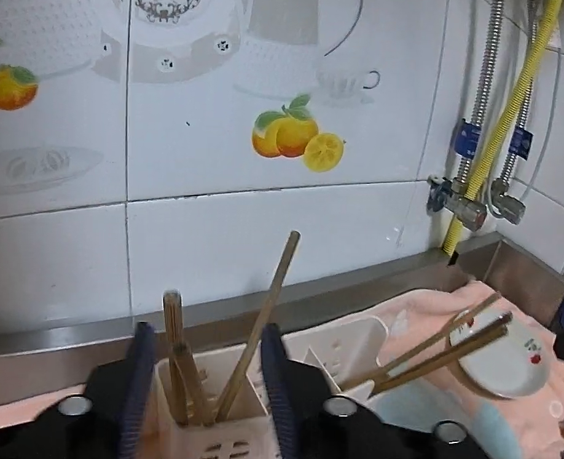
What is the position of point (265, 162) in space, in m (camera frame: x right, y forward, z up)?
(-0.013, 0.312, 0.055)

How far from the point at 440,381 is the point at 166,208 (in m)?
0.417

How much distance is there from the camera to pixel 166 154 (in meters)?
0.262

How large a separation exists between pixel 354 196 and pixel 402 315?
21.0 centimetres

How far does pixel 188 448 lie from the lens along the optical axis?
0.209 metres

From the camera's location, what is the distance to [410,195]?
0.443 m

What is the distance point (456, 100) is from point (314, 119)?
22.7 cm

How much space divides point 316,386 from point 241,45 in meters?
0.240

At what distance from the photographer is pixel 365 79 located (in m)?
0.329

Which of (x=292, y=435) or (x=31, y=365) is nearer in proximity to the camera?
(x=292, y=435)

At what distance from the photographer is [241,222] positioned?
0.327 m

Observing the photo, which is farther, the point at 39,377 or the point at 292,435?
the point at 39,377

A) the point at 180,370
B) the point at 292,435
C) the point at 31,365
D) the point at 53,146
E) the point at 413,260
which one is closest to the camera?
the point at 292,435

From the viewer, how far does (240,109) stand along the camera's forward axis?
27.8 cm

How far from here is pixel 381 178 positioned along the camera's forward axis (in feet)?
1.317

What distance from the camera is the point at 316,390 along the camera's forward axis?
3.56 inches

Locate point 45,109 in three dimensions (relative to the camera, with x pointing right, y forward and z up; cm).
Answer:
(-14.8, 19.9, 7.9)

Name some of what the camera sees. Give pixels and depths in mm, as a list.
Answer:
- small white bowl [505, 363]: 481 mm
- white plastic utensil holder [222, 431]: 208 mm
